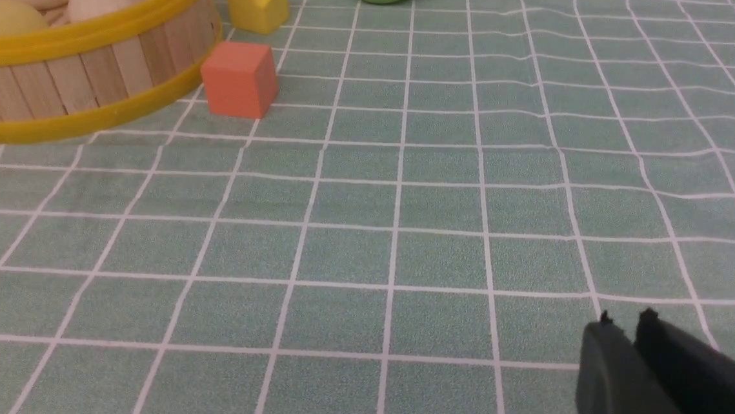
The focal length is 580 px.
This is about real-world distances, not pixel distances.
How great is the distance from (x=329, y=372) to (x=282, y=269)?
0.210 feet

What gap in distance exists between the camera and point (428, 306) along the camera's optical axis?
25.8 centimetres

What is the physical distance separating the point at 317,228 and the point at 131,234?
101mm

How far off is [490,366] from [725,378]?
153 millimetres

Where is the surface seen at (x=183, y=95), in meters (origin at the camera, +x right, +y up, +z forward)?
(-0.127, 0.077, 0.415)

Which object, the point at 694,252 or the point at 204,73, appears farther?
the point at 204,73

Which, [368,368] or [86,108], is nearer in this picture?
[368,368]

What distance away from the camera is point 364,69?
1.425 feet

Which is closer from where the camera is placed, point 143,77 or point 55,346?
point 55,346

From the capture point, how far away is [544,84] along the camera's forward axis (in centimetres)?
40.0

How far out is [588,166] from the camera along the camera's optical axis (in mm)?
330

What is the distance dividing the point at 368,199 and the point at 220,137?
0.122 m

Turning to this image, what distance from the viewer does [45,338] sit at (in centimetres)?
26.9

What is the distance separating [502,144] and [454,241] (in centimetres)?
9.0

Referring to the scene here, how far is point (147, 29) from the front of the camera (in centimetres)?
37.6

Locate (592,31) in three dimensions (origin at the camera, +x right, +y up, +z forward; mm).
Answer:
(177, 138, 459)

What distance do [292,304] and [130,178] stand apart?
151 mm

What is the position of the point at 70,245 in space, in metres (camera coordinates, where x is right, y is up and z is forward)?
(-0.157, -0.020, 0.319)

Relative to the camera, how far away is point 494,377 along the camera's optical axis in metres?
0.229

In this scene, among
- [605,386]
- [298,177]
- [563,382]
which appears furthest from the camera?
[298,177]

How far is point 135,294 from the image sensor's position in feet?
0.931

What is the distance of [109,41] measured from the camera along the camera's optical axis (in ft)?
1.187

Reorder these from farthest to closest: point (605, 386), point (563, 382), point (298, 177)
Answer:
point (298, 177), point (563, 382), point (605, 386)
